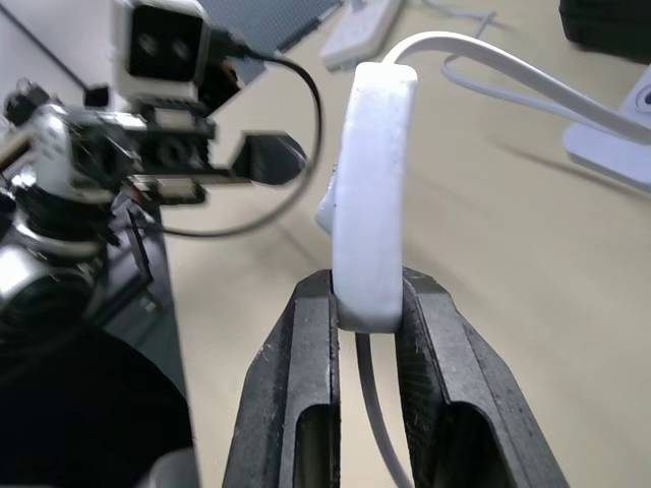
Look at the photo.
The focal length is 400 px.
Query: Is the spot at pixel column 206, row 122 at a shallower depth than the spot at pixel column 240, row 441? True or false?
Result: false
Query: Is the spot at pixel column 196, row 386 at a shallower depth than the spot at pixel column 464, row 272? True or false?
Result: false
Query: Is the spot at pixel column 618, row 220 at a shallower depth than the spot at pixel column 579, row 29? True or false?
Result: true
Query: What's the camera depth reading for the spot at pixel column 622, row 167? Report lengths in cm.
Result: around 24.0 centimeters
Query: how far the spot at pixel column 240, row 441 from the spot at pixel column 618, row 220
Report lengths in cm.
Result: around 26.0 centimeters
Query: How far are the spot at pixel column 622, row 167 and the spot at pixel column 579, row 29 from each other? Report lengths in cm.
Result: around 16.0 centimeters
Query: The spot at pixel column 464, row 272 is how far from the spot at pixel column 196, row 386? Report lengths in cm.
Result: around 24.2 centimeters
